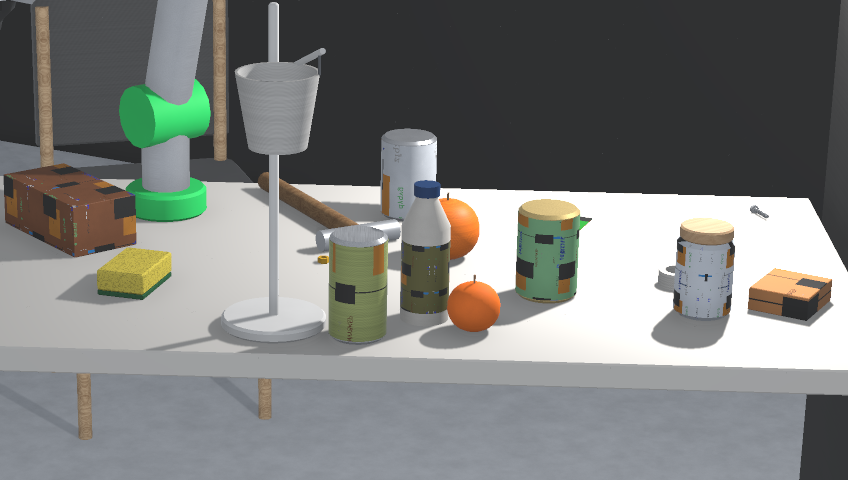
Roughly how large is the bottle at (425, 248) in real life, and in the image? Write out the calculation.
Physical size: about 16.9 cm
Endpoints: (423, 325), (427, 180)
Size in the image = sqrt((427 - 423)^2 + (325 - 180)^2) = 145 px
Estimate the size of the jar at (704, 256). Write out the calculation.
Physical size: about 11.9 cm
Endpoints: (700, 320), (708, 218)
Size in the image = sqrt((708 - 700)^2 + (320 - 218)^2) = 102 px
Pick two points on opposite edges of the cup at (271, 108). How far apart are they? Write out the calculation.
Physical size: about 7.5 cm
Endpoints: (241, 108), (313, 108)
Size in the image = 313 - 241 = 72 px
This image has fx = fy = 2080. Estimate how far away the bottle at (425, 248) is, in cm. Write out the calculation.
Distance = focal length * physical size / size in the image = 2080 * 16.9 / 145 = 242.4 cm
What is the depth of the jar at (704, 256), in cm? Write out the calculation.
Distance = focal length * physical size / size in the image = 2080 * 11.9 / 102 = 242.7 cm
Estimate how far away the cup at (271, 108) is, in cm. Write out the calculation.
Distance = focal length * physical size / size in the image = 2080 * 7.5 / 72 = 216.7 cm
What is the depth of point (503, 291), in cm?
251.7
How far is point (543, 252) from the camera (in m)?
2.457
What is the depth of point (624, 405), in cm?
449.3
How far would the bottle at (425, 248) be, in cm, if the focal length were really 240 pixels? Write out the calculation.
Distance = focal length * physical size / size in the image = 240 * 16.9 / 145 = 28.0 cm
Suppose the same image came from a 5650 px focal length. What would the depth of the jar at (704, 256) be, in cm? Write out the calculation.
Distance = focal length * physical size / size in the image = 5650 * 11.9 / 102 = 659.2 cm
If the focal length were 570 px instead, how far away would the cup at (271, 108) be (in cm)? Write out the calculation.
Distance = focal length * physical size / size in the image = 570 * 7.5 / 72 = 59.4 cm
